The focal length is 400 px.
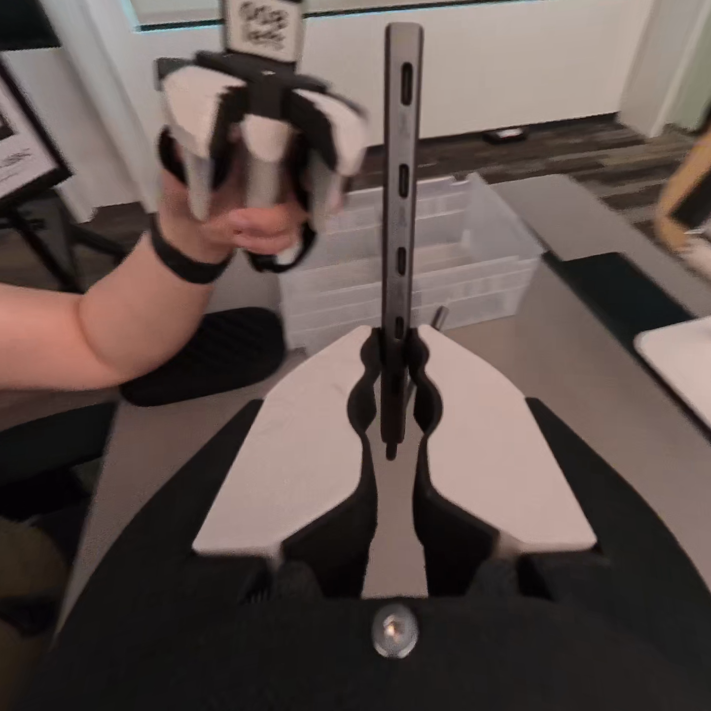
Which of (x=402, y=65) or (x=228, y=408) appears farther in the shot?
(x=228, y=408)

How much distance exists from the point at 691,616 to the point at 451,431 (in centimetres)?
4.7

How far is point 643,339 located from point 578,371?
0.099m

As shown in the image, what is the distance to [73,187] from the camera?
7.848 ft

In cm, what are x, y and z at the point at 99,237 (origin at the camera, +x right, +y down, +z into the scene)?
(-110.1, -52.0, 189.6)

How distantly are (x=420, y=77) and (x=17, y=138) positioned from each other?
91.9cm

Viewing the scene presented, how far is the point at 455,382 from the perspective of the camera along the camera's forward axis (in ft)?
0.323

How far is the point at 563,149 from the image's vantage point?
259.9 cm

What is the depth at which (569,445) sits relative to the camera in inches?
3.04

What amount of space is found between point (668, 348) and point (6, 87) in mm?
1063

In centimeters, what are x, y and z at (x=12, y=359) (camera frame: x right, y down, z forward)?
(-31.5, 0.3, 41.4)

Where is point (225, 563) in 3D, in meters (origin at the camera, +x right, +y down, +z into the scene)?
(-0.019, 0.032, 0.065)

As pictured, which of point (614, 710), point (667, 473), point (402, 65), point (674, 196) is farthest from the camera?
point (674, 196)

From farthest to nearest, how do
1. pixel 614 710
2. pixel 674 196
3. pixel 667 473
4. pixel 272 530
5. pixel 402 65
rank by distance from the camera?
1. pixel 674 196
2. pixel 667 473
3. pixel 402 65
4. pixel 272 530
5. pixel 614 710

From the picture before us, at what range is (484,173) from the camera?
2.425 meters

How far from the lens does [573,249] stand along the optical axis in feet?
1.886

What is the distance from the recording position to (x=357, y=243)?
0.598 meters

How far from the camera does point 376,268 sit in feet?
1.958

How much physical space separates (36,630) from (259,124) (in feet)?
1.506

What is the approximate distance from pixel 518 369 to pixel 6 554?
53.8cm

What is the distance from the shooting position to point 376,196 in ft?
1.817
